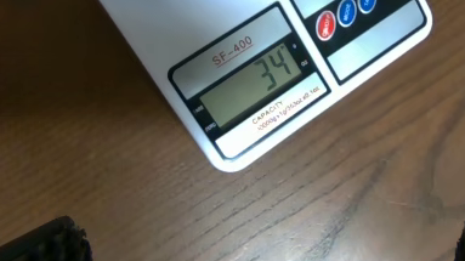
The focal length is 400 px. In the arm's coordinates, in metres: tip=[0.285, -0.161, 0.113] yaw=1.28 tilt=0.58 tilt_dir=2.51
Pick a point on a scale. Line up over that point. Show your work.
Scale: at (267, 11)
Going straight down, the gripper lands at: (225, 189)
Offset right in the picture ≈ 0.017 m
Offset up in the picture ≈ 0.090 m
Picture right, in the arm's axes = (cos(yaw), sin(yaw)) = (cos(1.28), sin(1.28)) = (0.287, 0.958)
Picture up, in the arm's axes = (-sin(yaw), cos(yaw)) = (-0.958, 0.287)
Move = offset right × picture right + offset up × picture up = 0.017 × (0.287, 0.958) + 0.090 × (-0.958, 0.287) = (-0.081, 0.042) m
Goal = tip + move = (0.285, -0.161) + (-0.081, 0.042) = (0.204, -0.119) m
Length of the move = √((-0.081)² + 0.042²) = 0.091 m
Lined up before the move (within 0.02 m)? 0.091 ≥ 0.02, so no
